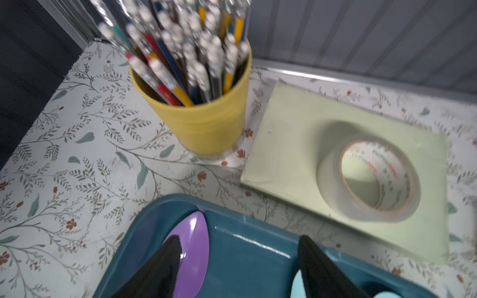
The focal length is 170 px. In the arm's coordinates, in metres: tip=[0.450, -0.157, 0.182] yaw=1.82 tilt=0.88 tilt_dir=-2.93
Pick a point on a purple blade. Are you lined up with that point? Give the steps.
Purple blade: pixel (191, 229)
Where the gripper would land, going straight down: (234, 232)
Error right in the picture ≈ -0.059 m
Error up in the picture ≈ 0.006 m
Picture right, in the arm's axes = (cos(yaw), sin(yaw)) = (cos(1.82), sin(1.82)) = (-0.247, 0.969)
Picture up, in the arm's axes = (-sin(yaw), cos(yaw)) = (-0.969, -0.247)
Move = error right × picture right + error up × picture up = -0.059 × (-0.247, 0.969) + 0.006 × (-0.969, -0.247) = (0.009, -0.059) m
Target = tip + move = (0.450, -0.157) + (0.009, -0.059) = (0.459, -0.216) m
Distance to move = √(0.009² + (-0.059)²) = 0.060 m
Lined up (within 0.02 m)? 0.060 ≥ 0.02, so no
